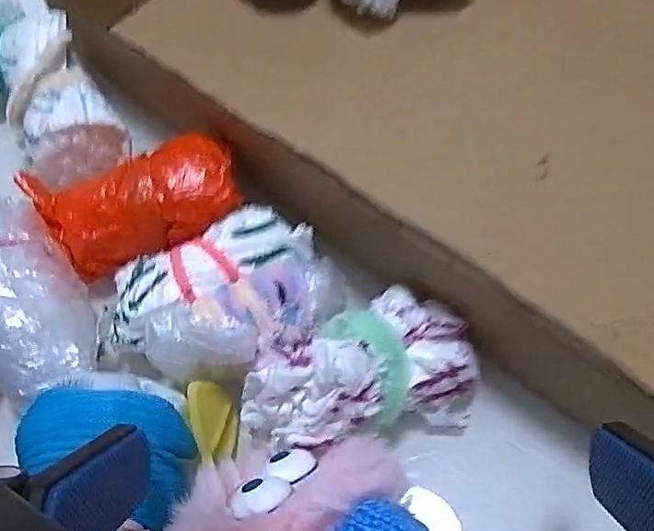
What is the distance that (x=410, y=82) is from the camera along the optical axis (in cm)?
27.3

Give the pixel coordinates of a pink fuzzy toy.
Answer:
(302, 527)

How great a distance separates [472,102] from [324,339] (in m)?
0.129

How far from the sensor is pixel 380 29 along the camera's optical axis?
0.954ft

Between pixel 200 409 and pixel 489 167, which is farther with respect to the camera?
pixel 489 167

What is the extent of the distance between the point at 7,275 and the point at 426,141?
0.159m

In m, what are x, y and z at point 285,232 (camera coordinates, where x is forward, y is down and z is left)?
(0.206, -0.010, 0.013)

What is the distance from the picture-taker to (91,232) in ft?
0.717

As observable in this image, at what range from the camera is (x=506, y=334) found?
18.9 cm

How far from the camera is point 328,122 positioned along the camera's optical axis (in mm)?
265

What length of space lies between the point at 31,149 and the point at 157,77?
56mm

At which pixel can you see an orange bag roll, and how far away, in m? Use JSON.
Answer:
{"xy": [134, 201], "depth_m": 0.217}

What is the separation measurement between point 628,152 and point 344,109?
0.115 metres

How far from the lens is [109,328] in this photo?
0.206m

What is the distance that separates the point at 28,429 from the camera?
170mm

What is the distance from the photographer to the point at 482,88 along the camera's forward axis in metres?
0.268

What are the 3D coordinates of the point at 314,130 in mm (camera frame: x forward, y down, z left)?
(264, -53, 5)

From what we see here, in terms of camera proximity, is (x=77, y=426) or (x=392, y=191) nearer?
(x=77, y=426)

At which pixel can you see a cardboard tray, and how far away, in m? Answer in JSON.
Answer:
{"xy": [560, 160], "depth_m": 0.247}

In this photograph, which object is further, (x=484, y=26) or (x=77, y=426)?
(x=484, y=26)
